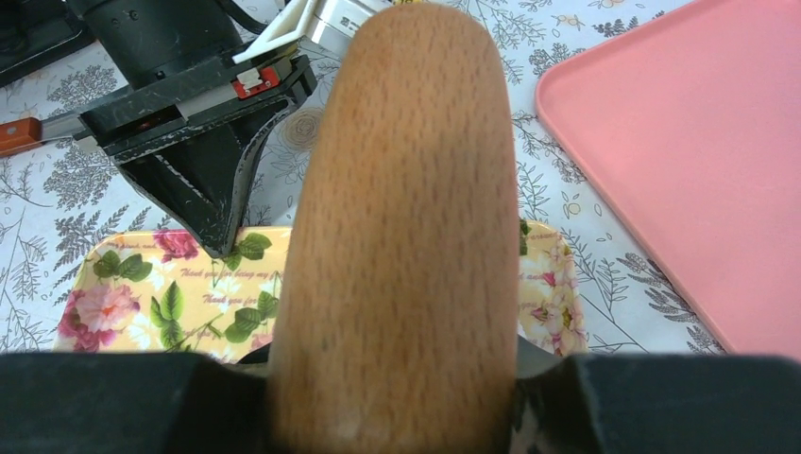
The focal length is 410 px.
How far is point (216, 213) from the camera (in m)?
0.23
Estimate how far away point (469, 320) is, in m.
0.05
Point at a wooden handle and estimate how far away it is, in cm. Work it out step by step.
Location: (21, 132)
Opposite edges: (20, 119), (20, 151)
Apparent size = 151 - 119 = 32 px
Physical size ≈ 2.5 cm
Distance from the camera = focal length · physical size / apparent size = 410 · 2.5 / 32 = 32.0 cm
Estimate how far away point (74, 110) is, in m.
0.33
